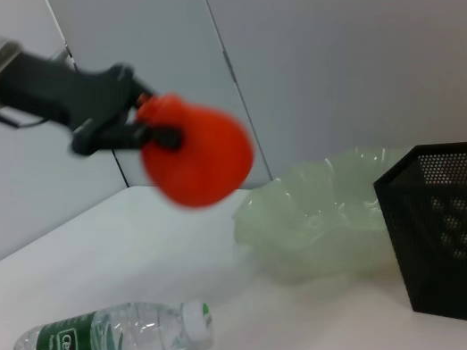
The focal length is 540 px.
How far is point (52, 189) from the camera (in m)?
1.013
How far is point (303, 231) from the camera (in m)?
0.615
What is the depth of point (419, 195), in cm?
37.0
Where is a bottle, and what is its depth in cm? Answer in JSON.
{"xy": [129, 330], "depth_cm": 45.8}
